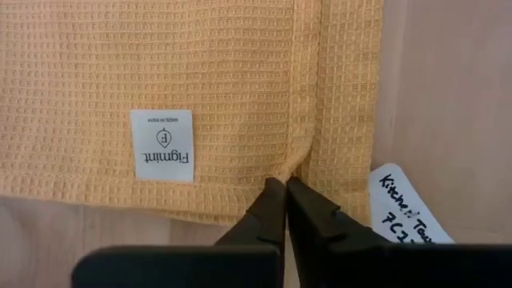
Across, is the small white label at (162, 133) bigger than 50 millimeters? Yes or no? no
camera to the cloth distance pls
In mm, please. Leave out the unit. 113
